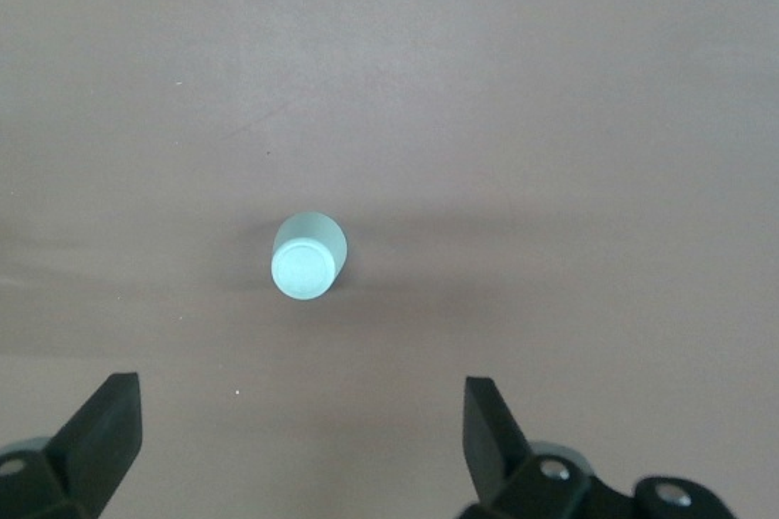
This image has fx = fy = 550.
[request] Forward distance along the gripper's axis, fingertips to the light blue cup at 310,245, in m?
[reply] Looking down the gripper's axis, the fingertips are behind the light blue cup at 310,245 by 0.311 metres.
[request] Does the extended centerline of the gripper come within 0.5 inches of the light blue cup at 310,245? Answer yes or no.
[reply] No
